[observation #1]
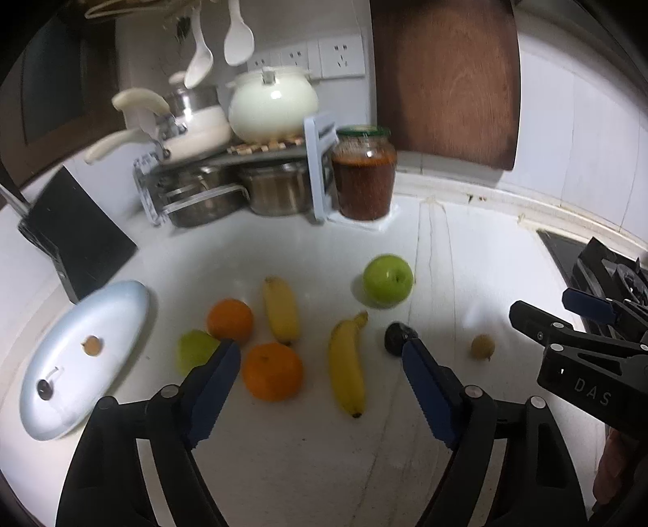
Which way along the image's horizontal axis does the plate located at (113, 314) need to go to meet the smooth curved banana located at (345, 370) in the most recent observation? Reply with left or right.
right
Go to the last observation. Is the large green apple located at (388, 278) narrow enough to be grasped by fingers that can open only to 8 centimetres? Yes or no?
yes
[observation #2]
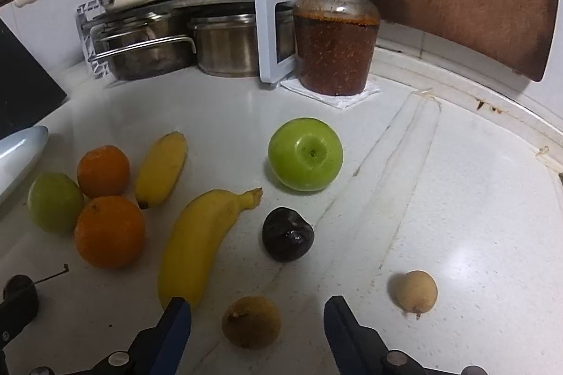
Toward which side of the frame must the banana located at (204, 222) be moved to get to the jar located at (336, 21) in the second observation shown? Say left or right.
right
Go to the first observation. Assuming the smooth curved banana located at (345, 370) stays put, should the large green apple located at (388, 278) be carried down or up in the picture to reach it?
down
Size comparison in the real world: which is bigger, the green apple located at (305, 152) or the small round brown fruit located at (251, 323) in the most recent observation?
the green apple
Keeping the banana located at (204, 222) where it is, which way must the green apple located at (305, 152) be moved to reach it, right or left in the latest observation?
left
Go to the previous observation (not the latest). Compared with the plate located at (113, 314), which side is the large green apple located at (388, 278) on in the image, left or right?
right
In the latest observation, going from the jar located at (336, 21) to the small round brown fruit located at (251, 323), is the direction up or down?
down
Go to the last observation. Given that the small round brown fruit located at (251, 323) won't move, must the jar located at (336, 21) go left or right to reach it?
left
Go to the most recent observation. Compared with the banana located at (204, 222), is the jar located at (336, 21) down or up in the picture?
up
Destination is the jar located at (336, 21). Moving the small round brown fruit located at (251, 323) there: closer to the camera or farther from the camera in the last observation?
farther
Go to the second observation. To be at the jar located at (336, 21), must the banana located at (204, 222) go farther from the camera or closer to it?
farther
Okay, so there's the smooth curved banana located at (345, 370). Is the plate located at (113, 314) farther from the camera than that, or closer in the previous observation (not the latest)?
farther
